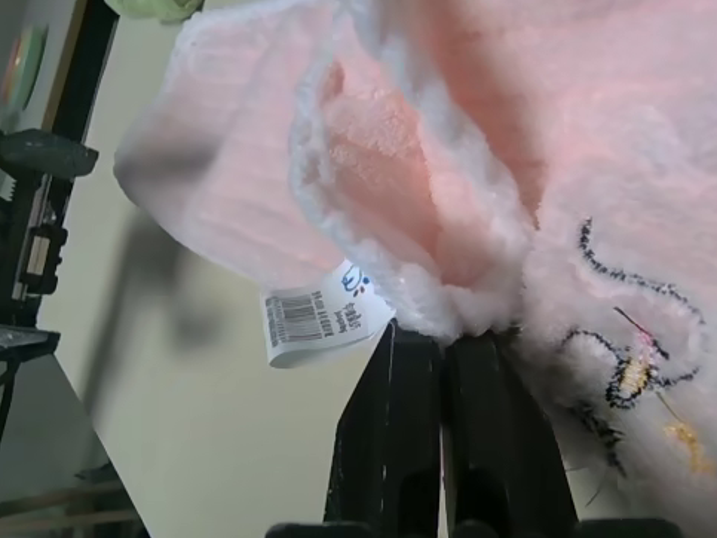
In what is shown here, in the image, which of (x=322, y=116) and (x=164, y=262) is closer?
(x=322, y=116)

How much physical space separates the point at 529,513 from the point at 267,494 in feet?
0.479

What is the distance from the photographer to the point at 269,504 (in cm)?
19.5

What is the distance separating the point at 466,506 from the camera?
8.0 cm

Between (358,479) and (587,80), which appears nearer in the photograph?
(358,479)

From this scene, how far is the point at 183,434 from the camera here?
10.42 inches

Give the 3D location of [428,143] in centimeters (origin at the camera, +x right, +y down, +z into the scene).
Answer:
(1.6, -2.8, 13.0)

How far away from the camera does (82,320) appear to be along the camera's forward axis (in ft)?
1.537

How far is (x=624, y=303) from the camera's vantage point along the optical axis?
0.101 m

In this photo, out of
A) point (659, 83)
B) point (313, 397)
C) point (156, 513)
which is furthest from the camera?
point (156, 513)

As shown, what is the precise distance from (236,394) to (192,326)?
0.066 m

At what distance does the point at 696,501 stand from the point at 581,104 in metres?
0.078

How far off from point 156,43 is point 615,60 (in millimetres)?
433

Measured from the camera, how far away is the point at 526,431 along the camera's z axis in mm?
83

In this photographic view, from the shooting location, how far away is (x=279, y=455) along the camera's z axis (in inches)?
7.76

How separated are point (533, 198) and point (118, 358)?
32.0 centimetres

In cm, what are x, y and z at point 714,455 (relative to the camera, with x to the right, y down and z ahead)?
(5.7, 3.0, 9.0)

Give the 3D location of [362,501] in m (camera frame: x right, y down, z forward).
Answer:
(0.001, 0.030, 0.074)

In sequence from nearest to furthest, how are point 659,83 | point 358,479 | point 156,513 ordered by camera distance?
point 358,479, point 659,83, point 156,513

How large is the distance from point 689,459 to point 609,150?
57 millimetres

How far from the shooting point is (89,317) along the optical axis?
0.449 m

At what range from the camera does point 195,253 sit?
30.2 centimetres

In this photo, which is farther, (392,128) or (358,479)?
(392,128)
